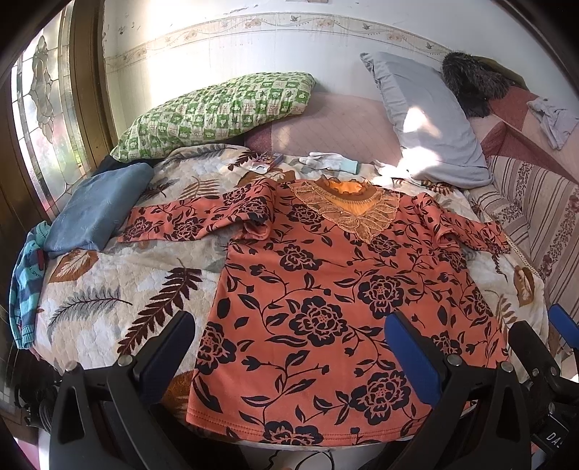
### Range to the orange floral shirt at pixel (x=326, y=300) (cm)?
30.4 cm

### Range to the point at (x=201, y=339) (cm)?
25.1 cm

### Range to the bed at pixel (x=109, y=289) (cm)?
29.2 cm

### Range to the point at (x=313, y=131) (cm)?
63.7 cm

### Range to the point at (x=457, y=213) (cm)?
50.1 cm

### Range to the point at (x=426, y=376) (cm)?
6.4 cm

